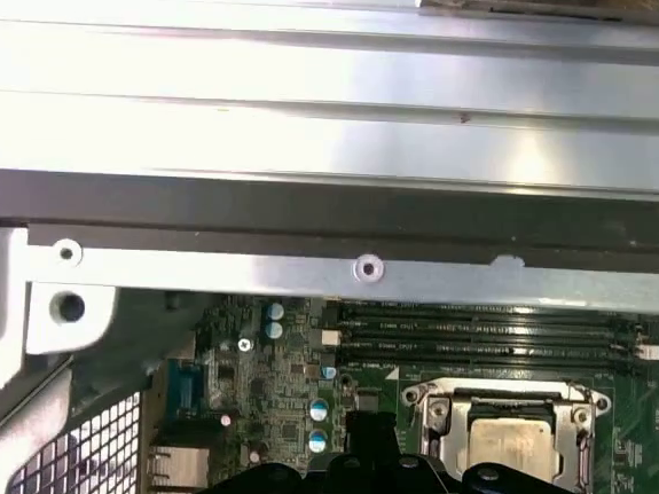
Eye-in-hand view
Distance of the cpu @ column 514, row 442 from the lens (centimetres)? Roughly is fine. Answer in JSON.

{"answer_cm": 21}

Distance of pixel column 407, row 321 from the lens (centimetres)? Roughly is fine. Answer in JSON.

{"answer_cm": 22}

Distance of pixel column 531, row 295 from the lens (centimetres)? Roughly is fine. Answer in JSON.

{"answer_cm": 7}

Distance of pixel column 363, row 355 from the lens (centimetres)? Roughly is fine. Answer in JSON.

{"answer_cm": 22}

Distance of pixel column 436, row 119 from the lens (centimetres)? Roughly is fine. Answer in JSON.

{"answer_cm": 25}

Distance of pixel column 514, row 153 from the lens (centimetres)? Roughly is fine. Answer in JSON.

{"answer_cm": 25}

